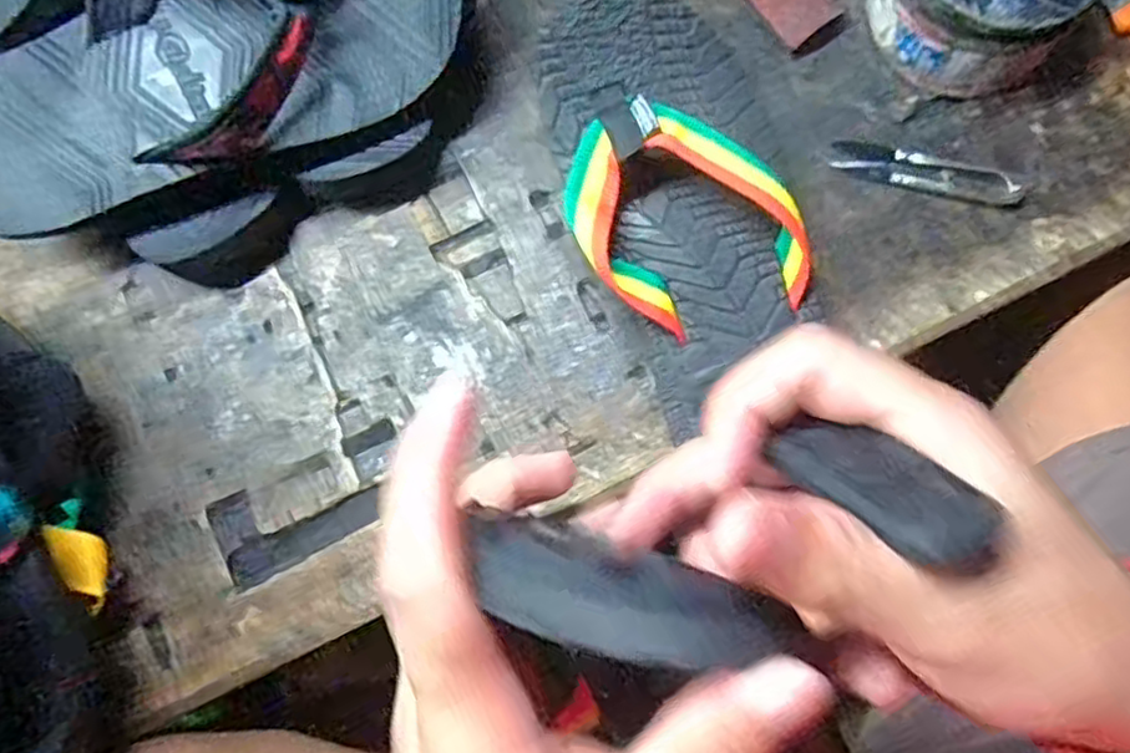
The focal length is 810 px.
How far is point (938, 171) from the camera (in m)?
0.431
